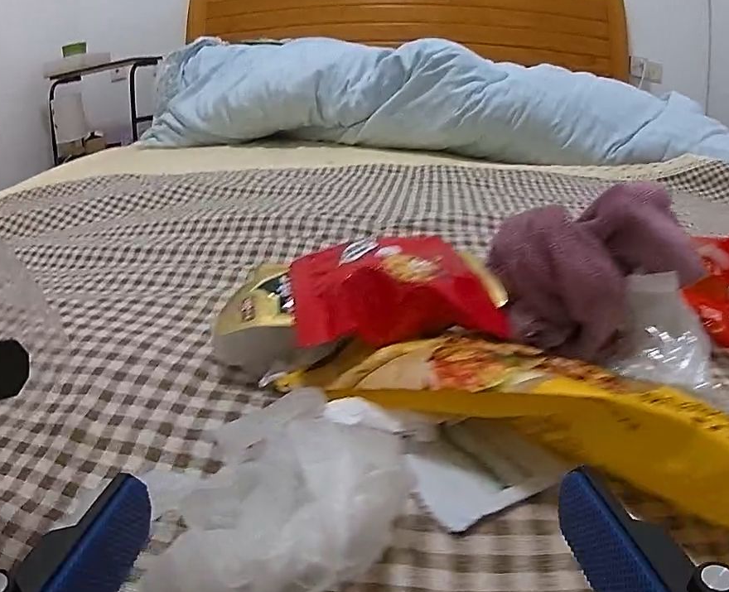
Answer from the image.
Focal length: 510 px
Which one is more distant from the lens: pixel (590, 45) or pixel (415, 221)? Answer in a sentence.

Between pixel (590, 45) and pixel (415, 221), the one lying at greater depth is pixel (590, 45).

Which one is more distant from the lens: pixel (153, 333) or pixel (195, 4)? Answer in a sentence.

Between pixel (153, 333) and pixel (195, 4), the one lying at greater depth is pixel (195, 4).

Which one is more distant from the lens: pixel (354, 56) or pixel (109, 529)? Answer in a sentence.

Between pixel (354, 56) and pixel (109, 529), the one lying at greater depth is pixel (354, 56).

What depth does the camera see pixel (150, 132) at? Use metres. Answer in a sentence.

In camera coordinates, pixel (150, 132) has a depth of 1.304 m.

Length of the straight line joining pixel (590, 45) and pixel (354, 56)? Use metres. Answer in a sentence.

The 3D distance between pixel (590, 45) and pixel (354, 56) comes to 1.206 m.

